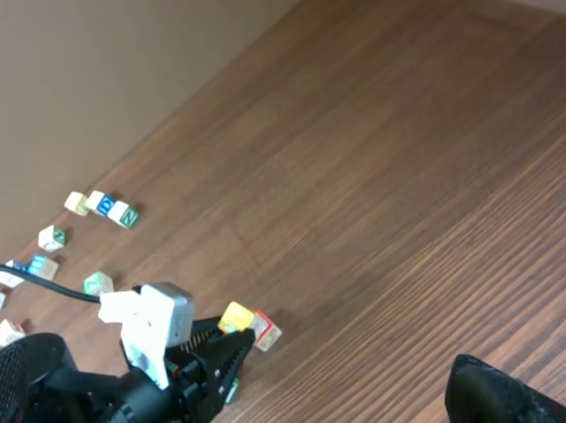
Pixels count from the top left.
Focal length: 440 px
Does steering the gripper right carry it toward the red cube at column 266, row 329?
yep
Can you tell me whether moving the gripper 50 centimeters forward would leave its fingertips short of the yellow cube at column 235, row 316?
nope
